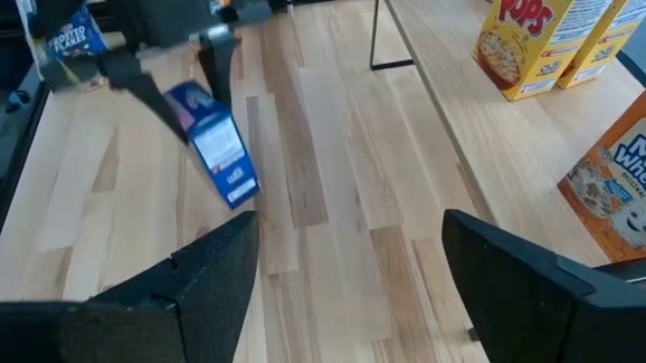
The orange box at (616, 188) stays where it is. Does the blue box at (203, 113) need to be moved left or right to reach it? Right
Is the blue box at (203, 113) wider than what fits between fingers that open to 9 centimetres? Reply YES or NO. NO
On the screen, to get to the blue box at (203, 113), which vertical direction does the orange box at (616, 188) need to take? Up
